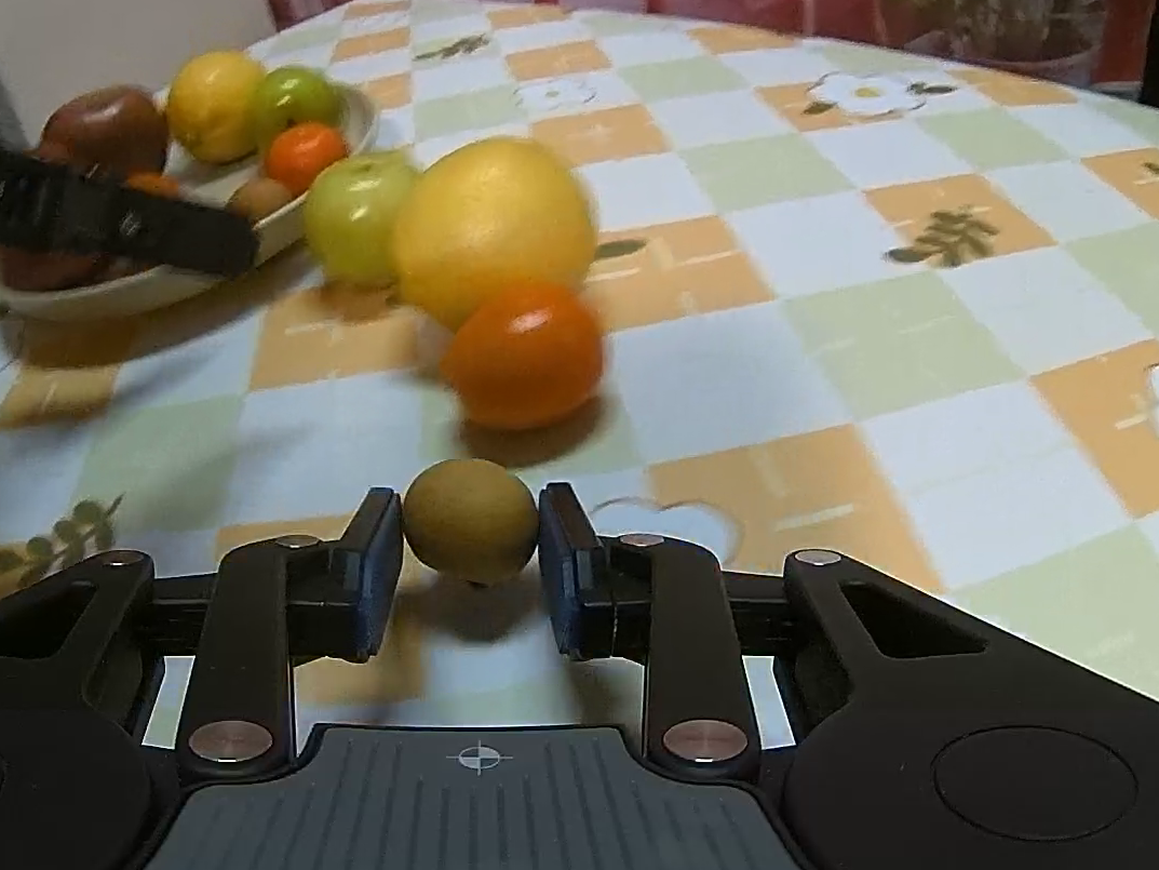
What's the actual width across the orange tangerine at 526,355?
Options: 1.2 cm | 4.0 cm | 2.2 cm | 0.6 cm
4.0 cm
how far away is the green apple at 360,219 from the camera in this shot
Options: 25.8 cm | 55.9 cm | 261.6 cm | 120.9 cm
25.8 cm
Which one is less deep in the scene, the big yellow grapefruit at 495,231 or the small brown kiwi at 471,516?
Options: the big yellow grapefruit | the small brown kiwi
the small brown kiwi
